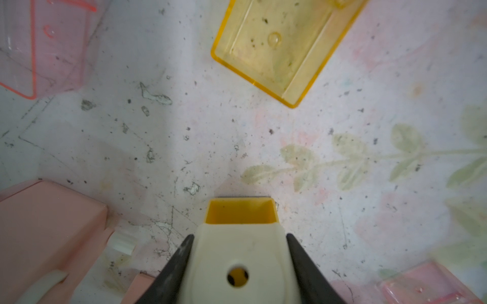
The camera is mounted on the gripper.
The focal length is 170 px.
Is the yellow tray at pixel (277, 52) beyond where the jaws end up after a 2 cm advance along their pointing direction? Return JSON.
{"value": true}

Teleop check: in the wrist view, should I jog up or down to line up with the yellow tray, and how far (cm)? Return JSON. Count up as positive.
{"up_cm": 8.9}

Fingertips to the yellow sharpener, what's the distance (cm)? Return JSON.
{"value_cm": 2.1}

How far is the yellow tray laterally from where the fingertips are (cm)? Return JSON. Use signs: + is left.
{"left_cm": -2.1}

